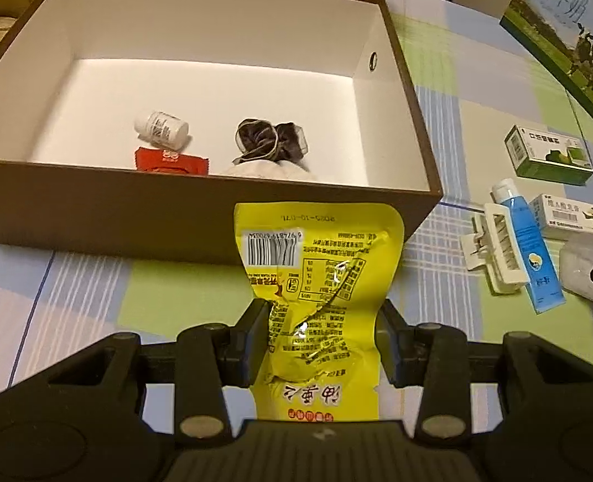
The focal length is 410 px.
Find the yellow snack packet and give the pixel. (317, 267)
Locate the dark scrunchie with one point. (270, 140)
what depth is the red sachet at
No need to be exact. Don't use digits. thirty-three centimetres
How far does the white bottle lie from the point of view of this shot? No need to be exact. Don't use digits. thirty-five centimetres
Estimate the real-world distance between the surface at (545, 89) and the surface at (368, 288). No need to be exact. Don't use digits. sixty-one centimetres
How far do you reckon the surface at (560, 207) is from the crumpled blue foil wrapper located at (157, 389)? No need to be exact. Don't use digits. can't see any crumpled blue foil wrapper
